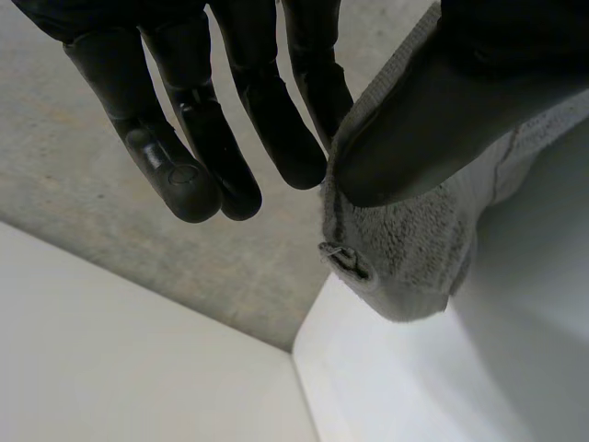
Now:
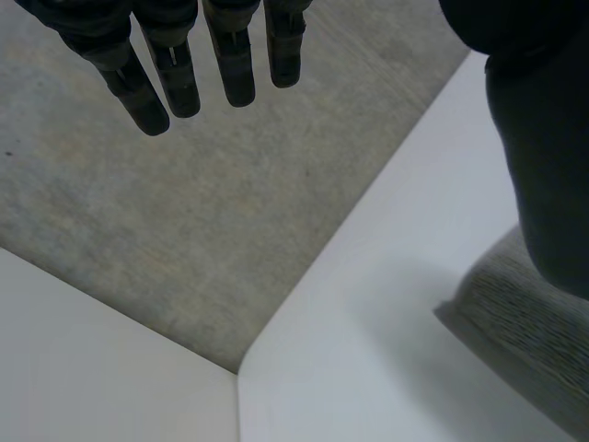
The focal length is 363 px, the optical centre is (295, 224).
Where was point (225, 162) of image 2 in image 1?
[261, 181]
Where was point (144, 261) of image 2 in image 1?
[207, 268]
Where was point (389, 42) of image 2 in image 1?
[378, 70]
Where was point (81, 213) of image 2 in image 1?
[156, 235]
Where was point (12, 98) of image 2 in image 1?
[101, 154]
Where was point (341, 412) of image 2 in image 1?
[380, 344]
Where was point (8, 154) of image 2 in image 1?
[100, 196]
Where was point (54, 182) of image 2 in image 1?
[135, 214]
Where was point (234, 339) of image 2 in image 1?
[284, 324]
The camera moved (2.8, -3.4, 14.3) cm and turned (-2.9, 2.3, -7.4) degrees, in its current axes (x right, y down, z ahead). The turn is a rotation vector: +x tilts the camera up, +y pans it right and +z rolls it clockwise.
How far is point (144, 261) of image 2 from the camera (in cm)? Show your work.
In image 1: (207, 268)
Lens distortion: small
Without the rotation = (207, 268) rotated by (2.9, -2.3, 7.4) degrees = (188, 237)
Parallax in x = 188 - 144 = 44 px
Pixels from centre = 188 - 295 = -107 px
Depth = (focal length × move right - pixels from centre × move ahead) / parallax = (363 × 2.8 - (-107) × 14.3) / 44 = (1016.4 - (-1530.1)) / 44 = 2546.5 / 44 = 57.9 cm
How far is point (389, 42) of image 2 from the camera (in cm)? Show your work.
In image 1: (378, 70)
Lens distortion: small
Without the rotation = (378, 70) rotated by (2.9, -2.3, 7.4) degrees = (385, 61)
Parallax in y = 61 - 42 = 19 px
Pixels from centre = 61 - 224 = -163 px
Depth = (focal length × move down - pixels from centre × move ahead) / parallax = (363 × (-3.4) - (-163) × 14.3) / 19 = (-1234.2 - (-2330.9)) / 19 = 1096.7 / 19 = 57.7 cm
